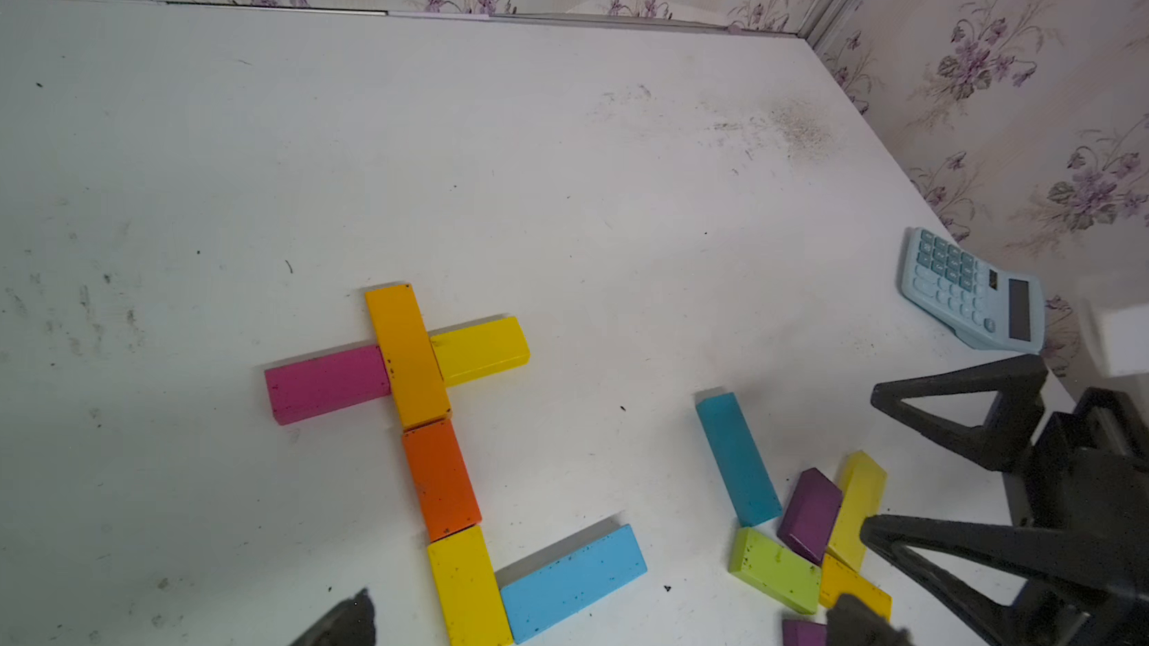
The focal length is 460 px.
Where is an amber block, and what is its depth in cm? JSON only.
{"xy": [407, 356], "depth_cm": 28.9}
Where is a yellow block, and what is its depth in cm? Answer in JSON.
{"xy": [483, 349], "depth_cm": 30.8}
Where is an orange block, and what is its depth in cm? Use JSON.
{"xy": [442, 480], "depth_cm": 26.7}
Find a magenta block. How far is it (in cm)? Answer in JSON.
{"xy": [326, 383], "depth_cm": 26.7}
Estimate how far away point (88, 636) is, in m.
0.20
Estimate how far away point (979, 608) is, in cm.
19.5
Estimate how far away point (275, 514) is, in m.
0.25
